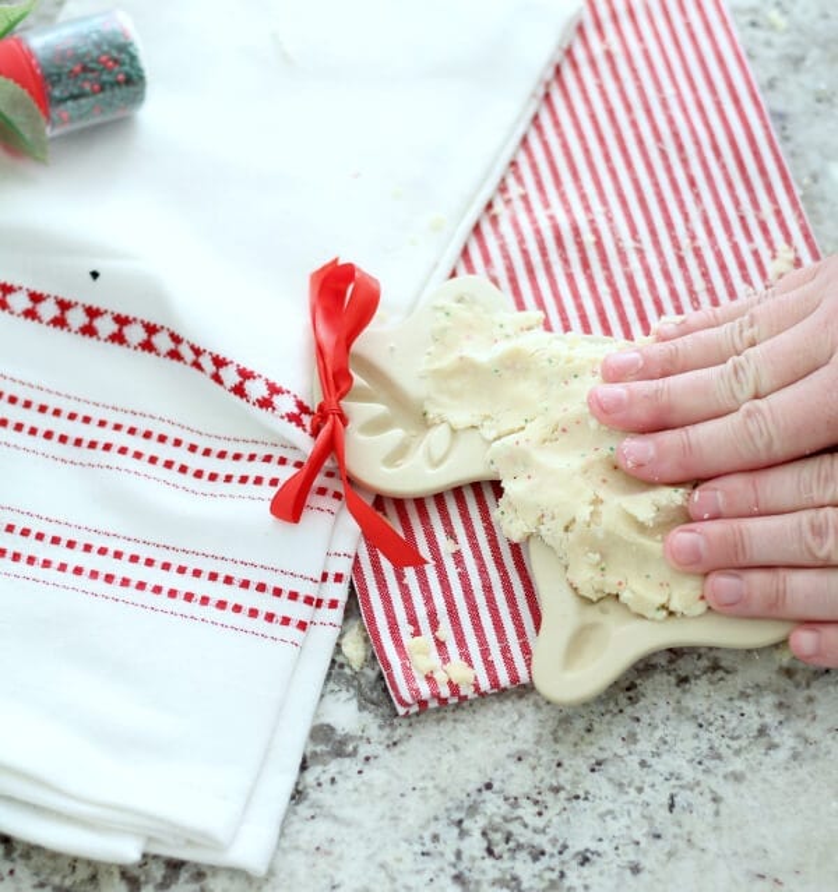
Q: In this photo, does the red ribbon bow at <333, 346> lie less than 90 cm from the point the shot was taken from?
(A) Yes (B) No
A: A
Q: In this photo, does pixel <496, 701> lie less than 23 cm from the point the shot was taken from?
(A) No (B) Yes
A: A
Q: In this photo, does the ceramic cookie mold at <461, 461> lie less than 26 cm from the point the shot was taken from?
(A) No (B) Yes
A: A
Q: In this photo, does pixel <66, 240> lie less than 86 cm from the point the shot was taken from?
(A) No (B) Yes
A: B
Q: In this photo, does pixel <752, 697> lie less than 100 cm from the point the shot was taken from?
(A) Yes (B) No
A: A
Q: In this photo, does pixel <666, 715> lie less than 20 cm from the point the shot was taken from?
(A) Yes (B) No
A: B
